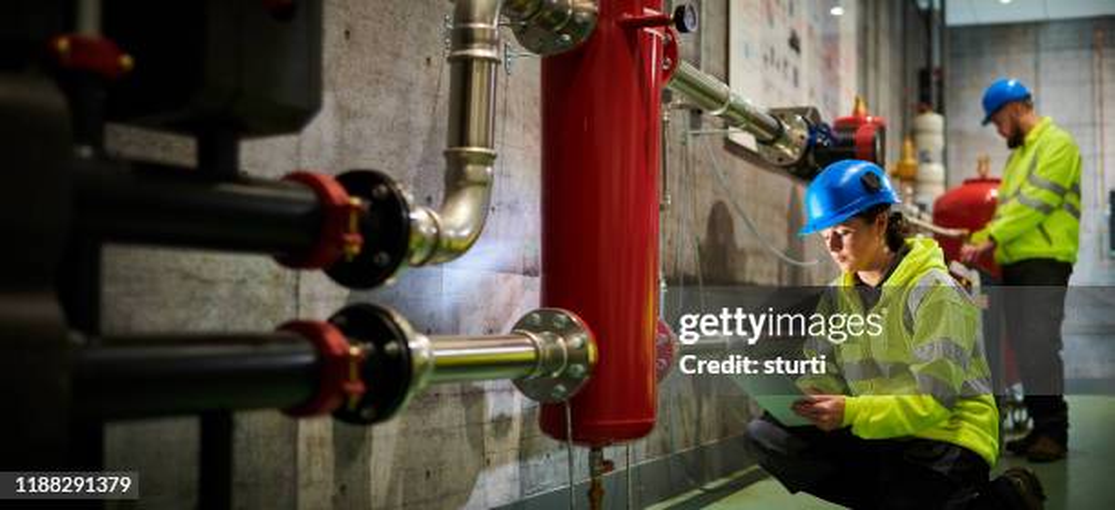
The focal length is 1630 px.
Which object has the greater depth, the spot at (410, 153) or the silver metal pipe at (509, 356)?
Comparing the spot at (410, 153) with the silver metal pipe at (509, 356), the object at greater depth is the spot at (410, 153).
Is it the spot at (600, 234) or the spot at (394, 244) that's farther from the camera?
Between the spot at (394, 244) and the spot at (600, 234), the one that lies farther from the camera is the spot at (600, 234).
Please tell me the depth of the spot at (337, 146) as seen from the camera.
The range from the camera to the spot at (337, 146) is 14.0ft.
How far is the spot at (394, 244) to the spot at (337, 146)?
The vector from the spot at (394, 244) to the spot at (337, 146) has a length of 2.6ft.
